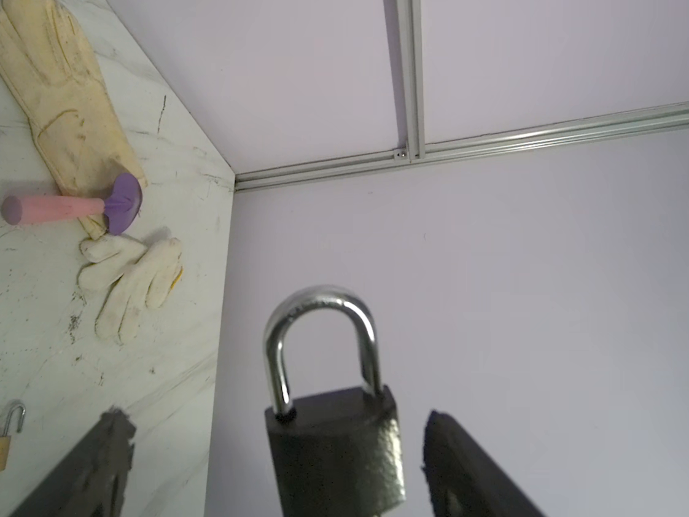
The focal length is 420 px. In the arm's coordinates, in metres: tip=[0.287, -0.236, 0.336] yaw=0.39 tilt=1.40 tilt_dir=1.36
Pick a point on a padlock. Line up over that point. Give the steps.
Padlock: pixel (333, 459)
Going straight down, the gripper lands at: (280, 443)
Offset right in the image ≈ 0.012 m
Offset up in the image ≈ -0.003 m
Image right, in the arm's axes = (cos(yaw), sin(yaw)) = (cos(0.39), sin(0.39)) = (0.925, 0.380)
Image up, in the arm's axes = (-sin(yaw), cos(yaw)) = (-0.380, 0.925)
Move = offset right × image right + offset up × image up = 0.012 × (0.925, 0.380) + (-0.003) × (-0.380, 0.925) = (0.012, 0.002) m
New position = tip + move = (0.287, -0.236) + (0.012, 0.002) = (0.299, -0.234) m
Length of the move = √(0.012² + 0.002²) = 0.012 m
Lined up before the move (within 0.02 m)? 0.012 < 0.02, so yes
